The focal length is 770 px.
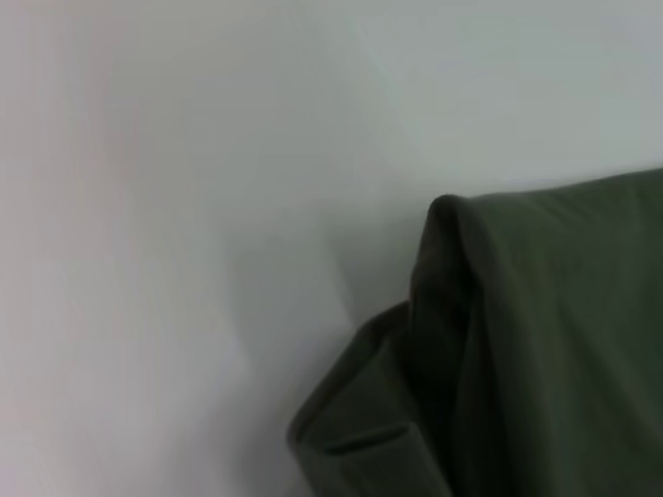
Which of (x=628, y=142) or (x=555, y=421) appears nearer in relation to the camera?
(x=555, y=421)

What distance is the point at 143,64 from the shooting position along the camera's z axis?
10.26 inches

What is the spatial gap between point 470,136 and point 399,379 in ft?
0.399

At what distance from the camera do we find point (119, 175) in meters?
0.235

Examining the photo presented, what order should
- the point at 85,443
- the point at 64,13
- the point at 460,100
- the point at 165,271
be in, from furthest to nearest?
the point at 460,100, the point at 64,13, the point at 165,271, the point at 85,443

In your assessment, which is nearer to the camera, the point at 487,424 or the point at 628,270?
the point at 487,424

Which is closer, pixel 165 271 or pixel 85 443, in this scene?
pixel 85 443

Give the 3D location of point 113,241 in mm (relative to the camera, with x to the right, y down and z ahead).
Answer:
(-62, -2, 224)

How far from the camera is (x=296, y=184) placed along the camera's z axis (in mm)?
262

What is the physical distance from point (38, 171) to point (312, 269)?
0.086 m

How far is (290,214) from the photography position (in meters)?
0.254

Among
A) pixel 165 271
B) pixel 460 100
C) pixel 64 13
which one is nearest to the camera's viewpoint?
pixel 165 271

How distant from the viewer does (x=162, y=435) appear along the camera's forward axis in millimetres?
202

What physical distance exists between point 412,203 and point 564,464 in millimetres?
113

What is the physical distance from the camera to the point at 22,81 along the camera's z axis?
0.780ft

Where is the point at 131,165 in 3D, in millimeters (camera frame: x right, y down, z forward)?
(-61, -26, 239)

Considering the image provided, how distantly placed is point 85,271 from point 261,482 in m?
0.075

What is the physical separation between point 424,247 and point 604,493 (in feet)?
0.272

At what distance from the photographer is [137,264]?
0.732 ft

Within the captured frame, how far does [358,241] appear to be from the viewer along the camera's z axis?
26.0 centimetres

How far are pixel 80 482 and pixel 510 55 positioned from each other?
0.258 m

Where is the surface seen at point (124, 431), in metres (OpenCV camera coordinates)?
(-0.052, 0.047, 0.199)

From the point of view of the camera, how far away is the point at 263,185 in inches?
10.05
